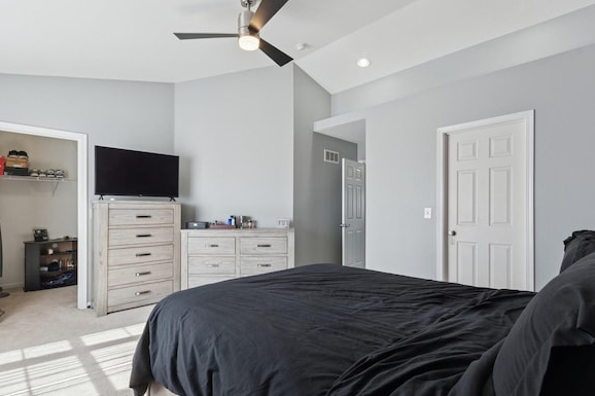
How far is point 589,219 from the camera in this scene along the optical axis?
268 centimetres

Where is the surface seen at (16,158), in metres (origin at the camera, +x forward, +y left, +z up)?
(4.50, 3.91, 0.54)

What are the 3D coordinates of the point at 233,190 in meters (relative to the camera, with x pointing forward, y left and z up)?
(4.60, 0.91, 0.10)

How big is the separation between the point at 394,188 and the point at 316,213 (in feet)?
4.42

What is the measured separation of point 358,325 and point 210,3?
9.27 feet

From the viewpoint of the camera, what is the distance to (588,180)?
2700mm

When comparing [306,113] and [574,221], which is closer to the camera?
[574,221]

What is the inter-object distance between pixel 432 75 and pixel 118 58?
3.78 meters

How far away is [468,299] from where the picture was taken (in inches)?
65.2

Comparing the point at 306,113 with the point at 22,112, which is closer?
the point at 22,112

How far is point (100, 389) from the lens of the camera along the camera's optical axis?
6.91 feet

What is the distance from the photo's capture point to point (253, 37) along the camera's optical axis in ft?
8.51

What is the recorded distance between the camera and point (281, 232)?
405cm

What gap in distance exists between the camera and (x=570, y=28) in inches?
132

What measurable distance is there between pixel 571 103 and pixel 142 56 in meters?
4.14

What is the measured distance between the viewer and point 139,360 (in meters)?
1.62

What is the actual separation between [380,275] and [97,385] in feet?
6.70

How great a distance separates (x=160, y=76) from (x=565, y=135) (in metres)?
4.49

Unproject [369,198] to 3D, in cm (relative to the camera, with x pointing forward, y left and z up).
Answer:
(415, -90, 0)

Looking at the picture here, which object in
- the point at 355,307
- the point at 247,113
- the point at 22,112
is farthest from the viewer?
the point at 247,113

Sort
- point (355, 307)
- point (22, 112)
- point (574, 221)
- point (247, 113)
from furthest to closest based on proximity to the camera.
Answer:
point (247, 113) > point (22, 112) > point (574, 221) > point (355, 307)

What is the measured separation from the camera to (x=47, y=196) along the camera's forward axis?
509cm

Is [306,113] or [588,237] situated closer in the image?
[588,237]
